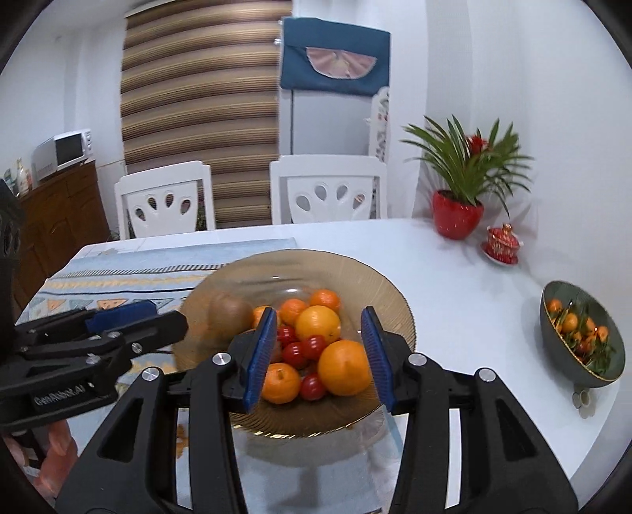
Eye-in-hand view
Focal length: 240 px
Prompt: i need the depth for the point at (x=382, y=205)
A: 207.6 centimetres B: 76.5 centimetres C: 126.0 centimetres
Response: B: 76.5 centimetres

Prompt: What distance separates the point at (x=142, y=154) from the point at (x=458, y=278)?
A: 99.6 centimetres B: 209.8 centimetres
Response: B: 209.8 centimetres

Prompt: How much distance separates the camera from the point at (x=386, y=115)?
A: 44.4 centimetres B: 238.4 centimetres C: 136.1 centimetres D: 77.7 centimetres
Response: D: 77.7 centimetres

